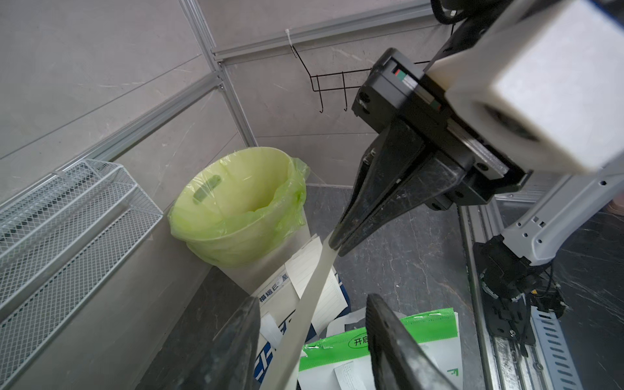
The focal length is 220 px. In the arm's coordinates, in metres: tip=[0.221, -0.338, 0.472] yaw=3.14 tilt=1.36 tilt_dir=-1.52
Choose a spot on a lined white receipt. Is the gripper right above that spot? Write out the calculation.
Lined white receipt: pixel (300, 266)
Where the gripper would land: (316, 319)
Error right in the picture: about -0.065 m
Error up in the picture: about 0.150 m
Picture right, in the arm's axes = (cos(yaw), sin(yaw)) = (cos(3.14), sin(3.14)) = (-1.000, 0.002)
Picture up, in the arm's axes = (-sin(yaw), cos(yaw)) = (-0.002, -1.000)
Move = error right * picture right + error up * picture up = -0.065 * (-1.000, 0.002) + 0.150 * (-0.002, -1.000) = (0.065, -0.150) m
New position = tip + move = (0.221, -0.338) + (0.065, -0.150) = (0.286, -0.488) m
Length of the move = sqrt(0.065^2 + (-0.150)^2) = 0.163 m
Lined up (within 0.02 m)? 0.163 >= 0.02, so no
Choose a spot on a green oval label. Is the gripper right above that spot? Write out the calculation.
Green oval label: pixel (358, 342)
Where the gripper would land: (316, 319)
Error right in the picture: about 0.008 m
Error up in the picture: about 0.045 m, after correcting for the viewing angle (in raw pixels, the point is below the landing spot)
Picture right, in the arm's axes = (cos(yaw), sin(yaw)) = (cos(3.14), sin(3.14)) = (-1.000, 0.002)
Picture up, in the arm's axes = (-sin(yaw), cos(yaw)) = (-0.002, -1.000)
Move = error right * picture right + error up * picture up = 0.008 * (-1.000, 0.002) + 0.045 * (-0.002, -1.000) = (-0.008, -0.045) m
New position = tip + move = (0.221, -0.338) + (-0.008, -0.045) = (0.213, -0.383) m
Length of the move = sqrt((-0.008)^2 + (-0.045)^2) = 0.046 m
Lined up (within 0.02 m)? 0.046 >= 0.02, so no
